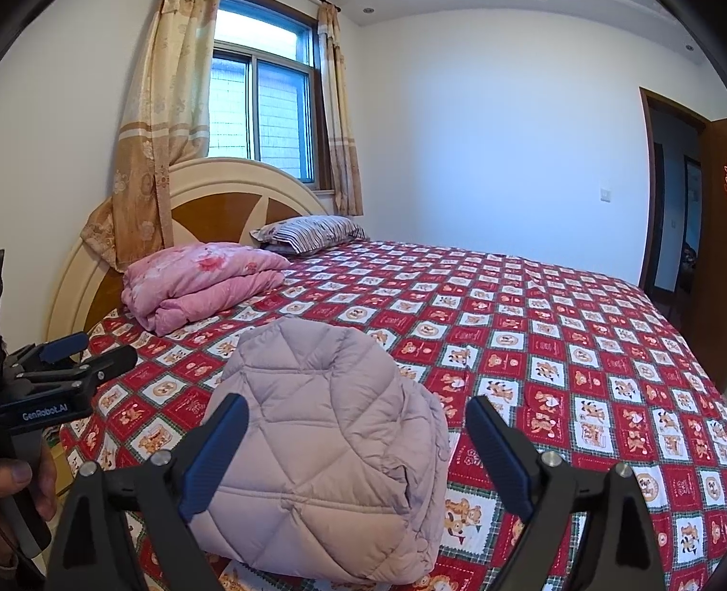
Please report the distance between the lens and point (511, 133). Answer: 1.8 m
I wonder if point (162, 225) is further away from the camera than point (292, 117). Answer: nope
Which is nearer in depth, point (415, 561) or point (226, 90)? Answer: point (415, 561)
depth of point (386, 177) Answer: 2.3 m
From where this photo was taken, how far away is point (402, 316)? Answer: 0.7 m
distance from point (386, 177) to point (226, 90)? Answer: 1.5 m
